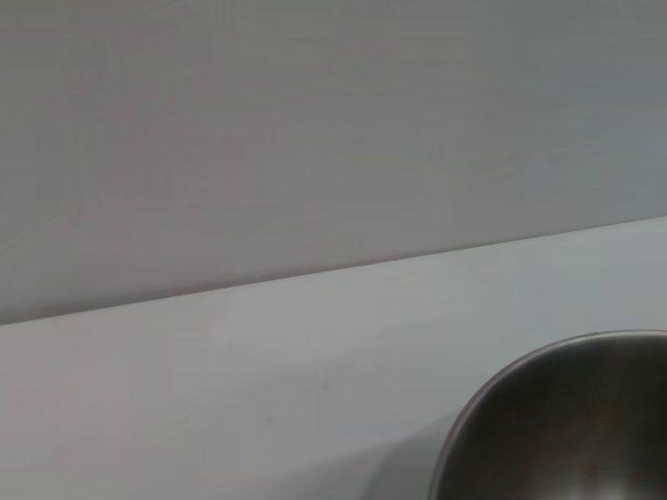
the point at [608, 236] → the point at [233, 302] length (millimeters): 271
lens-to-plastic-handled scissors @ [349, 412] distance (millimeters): Plastic-handled scissors not found.
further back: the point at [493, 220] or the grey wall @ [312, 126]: point at [493, 220]
